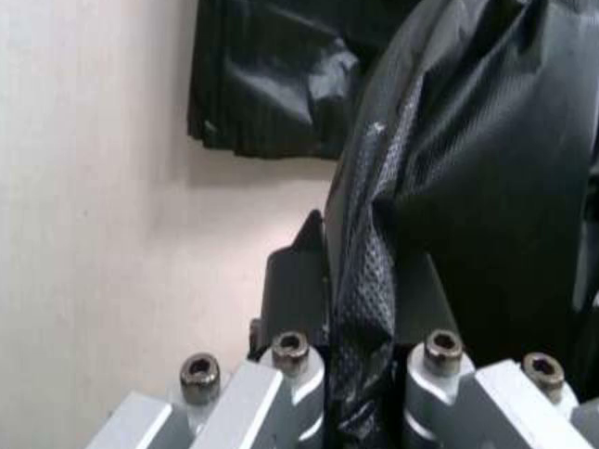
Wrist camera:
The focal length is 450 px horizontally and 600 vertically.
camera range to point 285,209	44.7cm
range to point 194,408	9.0cm
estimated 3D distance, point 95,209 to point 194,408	35.3cm
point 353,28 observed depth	39.9cm
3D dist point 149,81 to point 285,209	15.1cm
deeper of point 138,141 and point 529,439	point 138,141
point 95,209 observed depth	40.3cm
